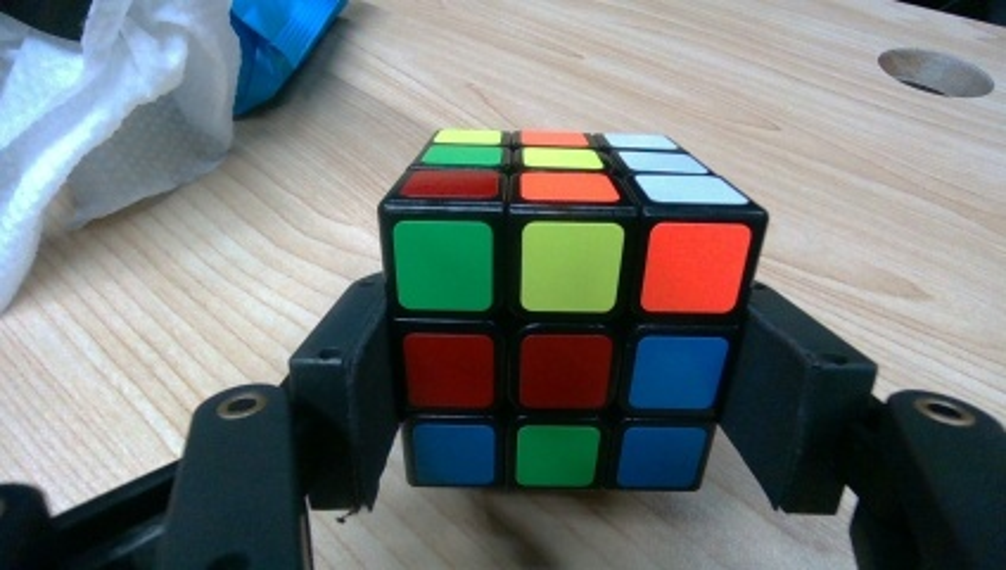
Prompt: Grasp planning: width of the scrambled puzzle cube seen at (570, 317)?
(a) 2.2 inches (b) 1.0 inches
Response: a

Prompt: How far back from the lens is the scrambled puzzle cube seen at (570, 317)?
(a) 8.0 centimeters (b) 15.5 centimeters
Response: a

